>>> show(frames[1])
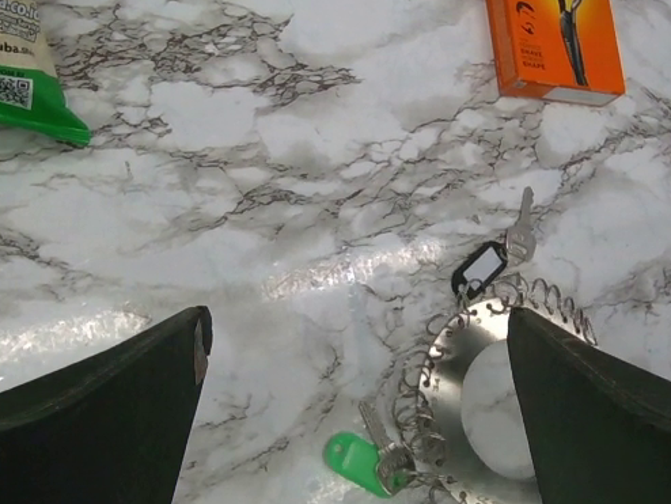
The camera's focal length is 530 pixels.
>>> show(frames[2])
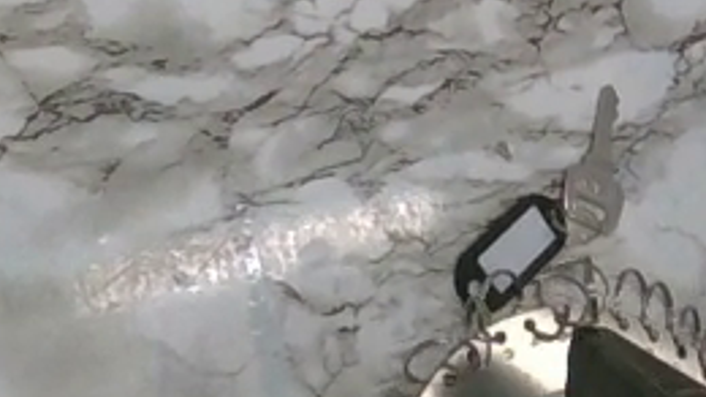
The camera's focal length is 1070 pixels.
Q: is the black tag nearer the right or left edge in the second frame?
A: Right
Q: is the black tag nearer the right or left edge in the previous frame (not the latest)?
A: Right
